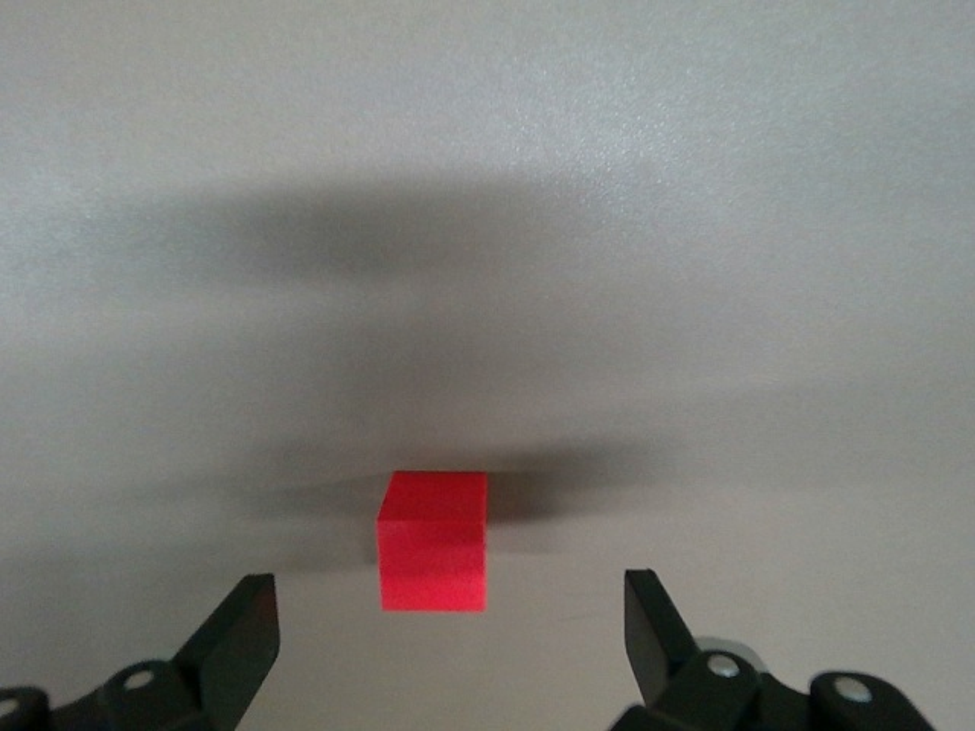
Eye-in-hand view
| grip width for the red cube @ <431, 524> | 3 cm |
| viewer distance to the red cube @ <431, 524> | 19 cm |
